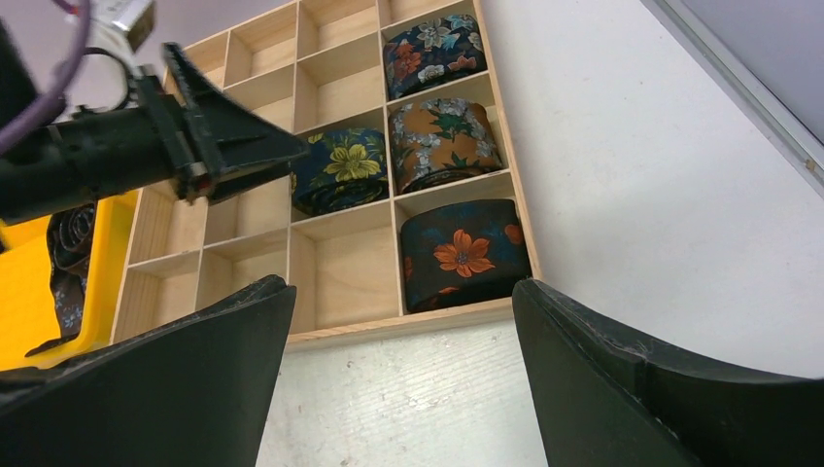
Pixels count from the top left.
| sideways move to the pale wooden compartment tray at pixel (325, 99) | Left 0.100 metres. |
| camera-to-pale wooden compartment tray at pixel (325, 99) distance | 0.521 metres. |
